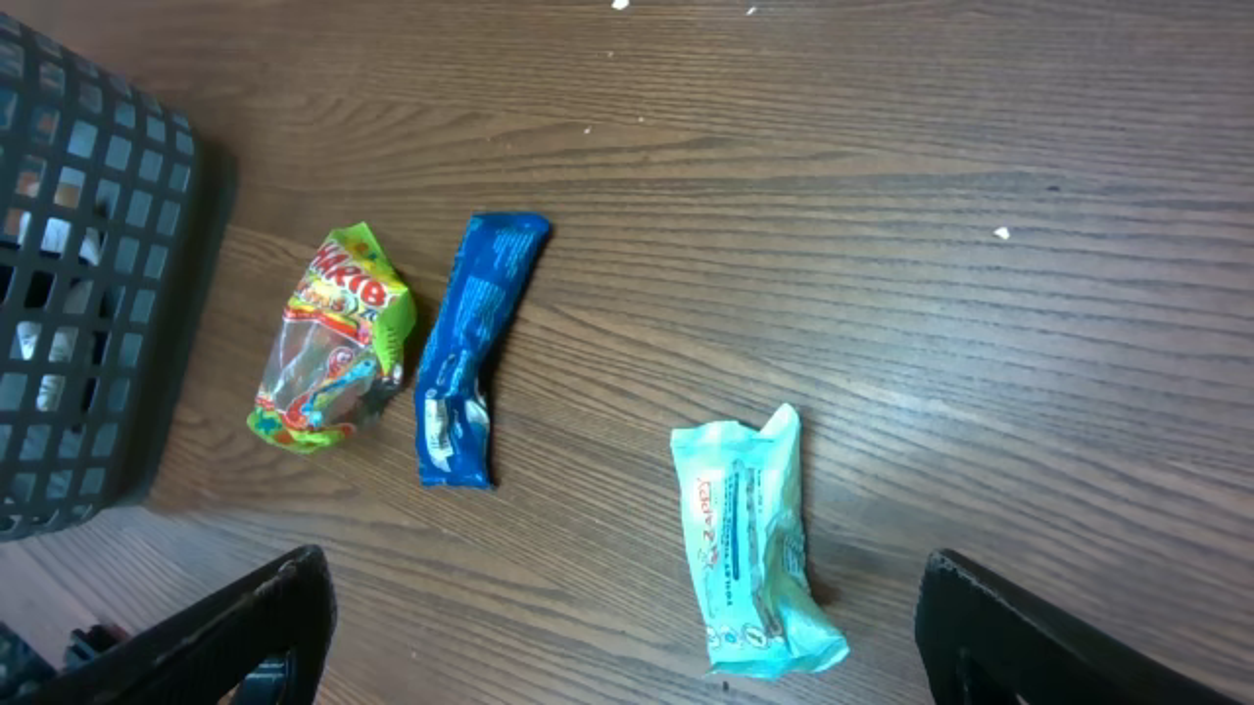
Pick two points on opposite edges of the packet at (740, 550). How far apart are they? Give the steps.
Actual span ~ 5.8 cm
Edge pixels: (688, 562), (801, 537)
Span in pixels = sqrt((801 - 688)**2 + (562 - 537)**2) = 116 px
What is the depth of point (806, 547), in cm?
32.5
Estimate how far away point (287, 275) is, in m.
0.51
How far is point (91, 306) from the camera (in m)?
0.47
